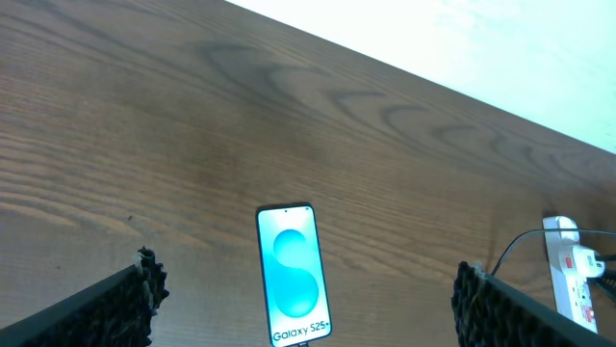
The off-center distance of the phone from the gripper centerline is 0.022 m left.
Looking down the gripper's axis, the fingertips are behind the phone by 0.219 m.
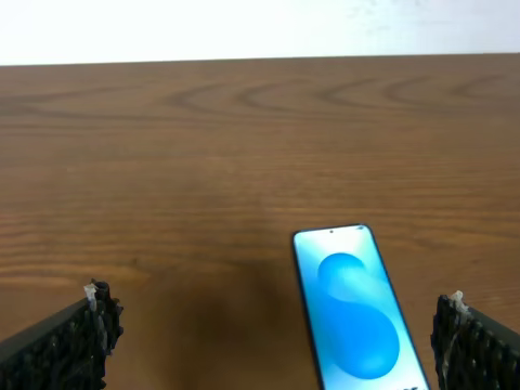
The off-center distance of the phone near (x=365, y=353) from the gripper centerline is 0.064 m right.
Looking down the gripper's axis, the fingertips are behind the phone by 0.109 m.
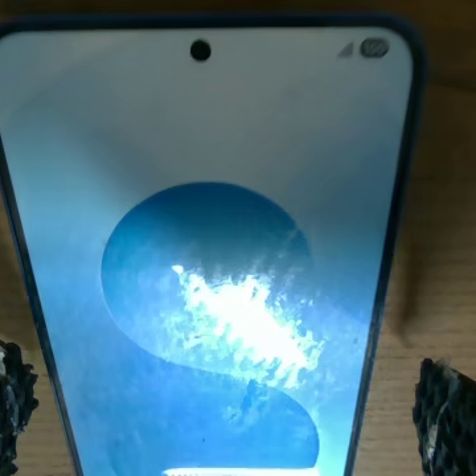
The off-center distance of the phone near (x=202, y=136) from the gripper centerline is 0.003 m left.
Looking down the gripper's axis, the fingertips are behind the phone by 0.007 m.
